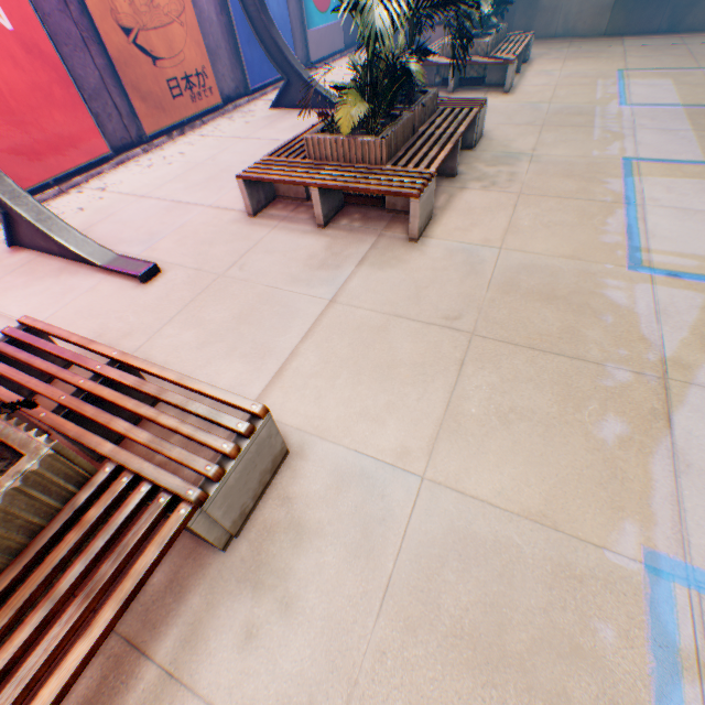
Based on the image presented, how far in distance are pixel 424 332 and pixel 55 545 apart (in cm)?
300

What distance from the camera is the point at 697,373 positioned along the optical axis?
278cm

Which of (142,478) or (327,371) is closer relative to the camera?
(142,478)

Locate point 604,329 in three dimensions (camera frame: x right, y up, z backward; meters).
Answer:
(2.27, 0.20, -3.18)

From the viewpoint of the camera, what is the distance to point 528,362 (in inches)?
118

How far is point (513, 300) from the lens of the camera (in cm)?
355

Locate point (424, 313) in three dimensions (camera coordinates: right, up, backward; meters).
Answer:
(0.73, 0.39, -3.54)

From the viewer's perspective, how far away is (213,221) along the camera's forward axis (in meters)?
5.34

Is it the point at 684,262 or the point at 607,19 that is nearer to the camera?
the point at 684,262

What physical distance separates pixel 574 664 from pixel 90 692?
2470mm

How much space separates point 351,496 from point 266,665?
0.97 m

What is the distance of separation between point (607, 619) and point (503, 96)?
10.2 meters

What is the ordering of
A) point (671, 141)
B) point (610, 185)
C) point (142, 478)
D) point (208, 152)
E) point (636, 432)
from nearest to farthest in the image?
point (142, 478) → point (636, 432) → point (610, 185) → point (671, 141) → point (208, 152)

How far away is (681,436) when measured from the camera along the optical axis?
2457 millimetres

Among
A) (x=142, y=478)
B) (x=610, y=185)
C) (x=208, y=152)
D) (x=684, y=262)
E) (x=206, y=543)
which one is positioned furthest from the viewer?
(x=208, y=152)

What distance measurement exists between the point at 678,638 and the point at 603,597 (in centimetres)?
33

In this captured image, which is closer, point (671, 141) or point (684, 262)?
point (684, 262)

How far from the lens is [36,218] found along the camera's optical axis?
4508 mm

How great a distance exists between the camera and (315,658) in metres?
1.84

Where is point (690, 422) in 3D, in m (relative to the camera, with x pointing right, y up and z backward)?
(2.41, -0.50, -2.52)

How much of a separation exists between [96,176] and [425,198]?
6.93m

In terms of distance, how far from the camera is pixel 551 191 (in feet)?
16.4

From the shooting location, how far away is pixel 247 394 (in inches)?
120
